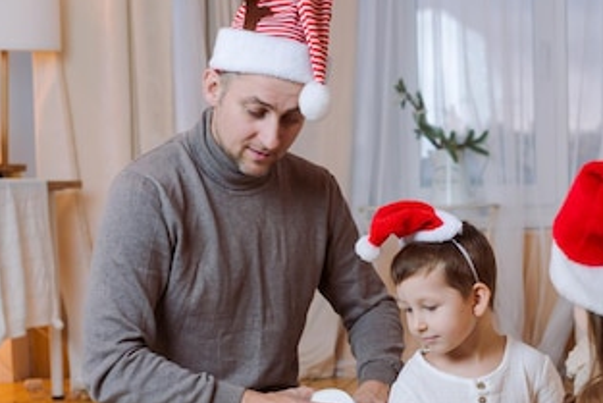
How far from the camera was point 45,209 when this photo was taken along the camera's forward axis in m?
3.91

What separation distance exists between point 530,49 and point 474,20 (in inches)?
8.7

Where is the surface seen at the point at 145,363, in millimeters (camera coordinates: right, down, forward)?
(-234, 244, 1898)

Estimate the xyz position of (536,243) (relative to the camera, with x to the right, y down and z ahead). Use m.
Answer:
(0.82, 0.15, 4.36)

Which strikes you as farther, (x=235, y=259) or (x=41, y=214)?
(x=41, y=214)

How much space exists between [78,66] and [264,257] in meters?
2.33

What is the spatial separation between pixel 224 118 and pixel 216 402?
0.45 metres

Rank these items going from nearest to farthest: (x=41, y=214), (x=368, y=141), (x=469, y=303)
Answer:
(x=469, y=303) < (x=41, y=214) < (x=368, y=141)

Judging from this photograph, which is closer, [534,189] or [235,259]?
[235,259]

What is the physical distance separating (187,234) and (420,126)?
244 cm

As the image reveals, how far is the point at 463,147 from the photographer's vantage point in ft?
14.4

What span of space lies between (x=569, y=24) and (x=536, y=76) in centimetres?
22

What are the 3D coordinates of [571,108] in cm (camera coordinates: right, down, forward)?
(96, -33, 442)

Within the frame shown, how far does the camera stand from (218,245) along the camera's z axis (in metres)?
2.05

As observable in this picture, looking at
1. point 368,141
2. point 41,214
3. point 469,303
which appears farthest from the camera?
point 368,141

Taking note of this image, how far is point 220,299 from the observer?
2.05 metres

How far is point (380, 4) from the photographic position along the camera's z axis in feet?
15.1

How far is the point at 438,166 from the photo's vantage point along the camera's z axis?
436cm

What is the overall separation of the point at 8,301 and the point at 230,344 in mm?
1809

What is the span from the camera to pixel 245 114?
198cm

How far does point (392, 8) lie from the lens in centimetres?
459

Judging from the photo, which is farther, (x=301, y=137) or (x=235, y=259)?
(x=301, y=137)

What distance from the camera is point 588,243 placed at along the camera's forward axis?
1193mm
